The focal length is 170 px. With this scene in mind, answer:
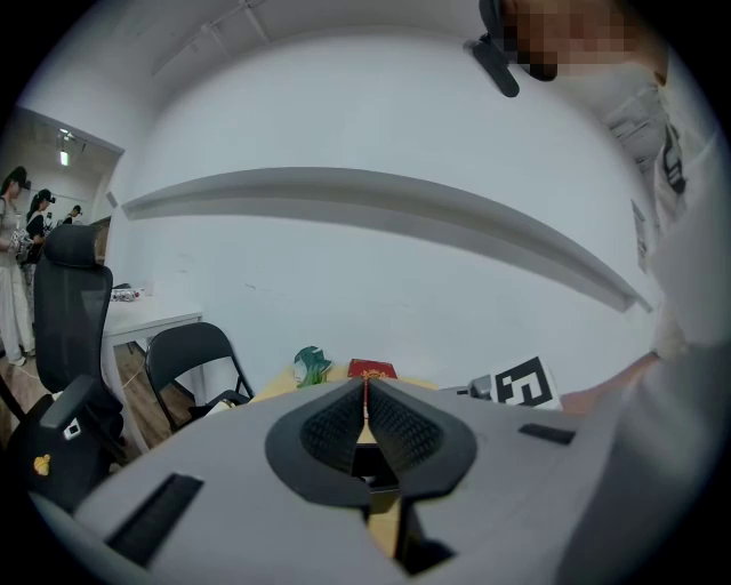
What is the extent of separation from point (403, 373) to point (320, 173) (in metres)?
0.88

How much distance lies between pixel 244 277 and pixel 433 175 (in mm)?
914

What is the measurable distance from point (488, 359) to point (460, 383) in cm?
16.8

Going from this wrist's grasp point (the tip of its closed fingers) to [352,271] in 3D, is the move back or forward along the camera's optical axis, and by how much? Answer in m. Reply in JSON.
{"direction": "forward", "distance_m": 0.586}

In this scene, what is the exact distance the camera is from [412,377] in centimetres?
70.1

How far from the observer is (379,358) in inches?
27.86

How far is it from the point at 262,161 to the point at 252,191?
233mm

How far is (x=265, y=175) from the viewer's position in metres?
0.60

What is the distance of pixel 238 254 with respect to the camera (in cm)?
73.9

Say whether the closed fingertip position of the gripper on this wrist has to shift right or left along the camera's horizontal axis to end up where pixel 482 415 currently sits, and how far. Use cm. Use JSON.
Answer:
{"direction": "right", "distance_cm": 3.8}

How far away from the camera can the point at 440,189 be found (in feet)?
1.71

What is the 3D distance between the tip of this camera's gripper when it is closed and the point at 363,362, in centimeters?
61.5

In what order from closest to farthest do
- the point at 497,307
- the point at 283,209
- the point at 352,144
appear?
the point at 352,144 < the point at 497,307 < the point at 283,209

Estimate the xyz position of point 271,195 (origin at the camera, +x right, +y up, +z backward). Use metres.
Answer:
(-0.457, 0.468, -0.707)

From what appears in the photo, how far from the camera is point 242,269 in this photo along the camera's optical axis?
2.431 ft

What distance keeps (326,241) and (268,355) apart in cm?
61.3

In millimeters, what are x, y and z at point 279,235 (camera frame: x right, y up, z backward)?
(-394, 258, -715)

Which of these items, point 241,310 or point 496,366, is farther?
point 241,310

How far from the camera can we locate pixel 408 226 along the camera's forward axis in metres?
0.67

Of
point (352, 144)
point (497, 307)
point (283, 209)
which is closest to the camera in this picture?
point (352, 144)

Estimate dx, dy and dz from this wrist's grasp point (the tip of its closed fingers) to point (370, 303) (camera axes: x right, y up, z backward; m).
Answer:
(0.011, 0.010, -0.587)

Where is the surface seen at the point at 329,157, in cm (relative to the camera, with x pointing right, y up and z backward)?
(-13.0, 48.7, -51.7)

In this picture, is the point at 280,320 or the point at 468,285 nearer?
the point at 468,285

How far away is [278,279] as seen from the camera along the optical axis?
72.6 centimetres

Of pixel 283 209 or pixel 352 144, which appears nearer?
pixel 352 144

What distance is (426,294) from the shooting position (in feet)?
2.22

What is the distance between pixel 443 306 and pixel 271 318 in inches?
30.19
